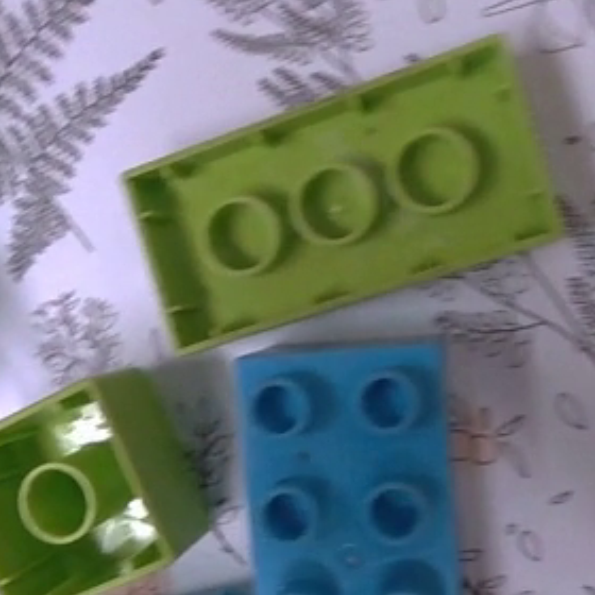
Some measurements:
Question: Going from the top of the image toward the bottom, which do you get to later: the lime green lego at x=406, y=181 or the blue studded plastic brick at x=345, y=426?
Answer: the blue studded plastic brick

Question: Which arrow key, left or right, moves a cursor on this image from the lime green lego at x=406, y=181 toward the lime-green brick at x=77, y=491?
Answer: left

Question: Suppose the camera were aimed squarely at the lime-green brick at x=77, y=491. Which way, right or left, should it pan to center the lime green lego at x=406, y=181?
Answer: right

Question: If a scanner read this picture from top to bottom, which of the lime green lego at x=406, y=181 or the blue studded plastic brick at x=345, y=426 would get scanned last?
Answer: the blue studded plastic brick

